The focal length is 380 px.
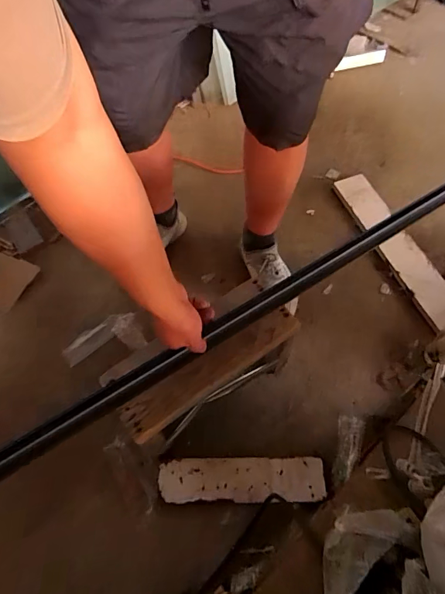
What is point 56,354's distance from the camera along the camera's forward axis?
97.3 centimetres

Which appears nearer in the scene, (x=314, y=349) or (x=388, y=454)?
(x=388, y=454)

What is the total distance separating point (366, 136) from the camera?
51.93 inches

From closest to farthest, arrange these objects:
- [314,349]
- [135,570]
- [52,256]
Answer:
[135,570] < [314,349] < [52,256]

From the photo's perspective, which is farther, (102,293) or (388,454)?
(102,293)

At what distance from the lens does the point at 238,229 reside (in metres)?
1.120

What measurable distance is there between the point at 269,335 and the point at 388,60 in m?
1.371

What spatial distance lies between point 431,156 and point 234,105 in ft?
2.308

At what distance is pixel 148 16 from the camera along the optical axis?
506mm

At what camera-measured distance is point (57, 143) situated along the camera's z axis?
0.314m

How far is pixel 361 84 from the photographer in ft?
4.755

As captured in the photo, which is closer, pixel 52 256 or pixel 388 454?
pixel 388 454

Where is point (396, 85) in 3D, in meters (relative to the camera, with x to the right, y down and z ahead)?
(0.645, -0.784, 1.421)

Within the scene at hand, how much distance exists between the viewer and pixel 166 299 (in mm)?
499

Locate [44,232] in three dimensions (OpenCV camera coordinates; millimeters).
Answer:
(-521, -187, 1121)

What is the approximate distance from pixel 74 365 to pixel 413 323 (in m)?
0.865

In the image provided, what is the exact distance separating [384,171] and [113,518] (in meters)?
1.234

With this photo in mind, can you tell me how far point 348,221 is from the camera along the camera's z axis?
1.137 meters

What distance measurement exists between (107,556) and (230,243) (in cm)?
79.8

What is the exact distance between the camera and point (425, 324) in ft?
3.166

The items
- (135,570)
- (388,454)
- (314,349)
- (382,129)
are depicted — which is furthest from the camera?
(382,129)

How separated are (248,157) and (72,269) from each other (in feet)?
1.993

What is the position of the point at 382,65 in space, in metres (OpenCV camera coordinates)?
(0.616, -0.895, 1.482)
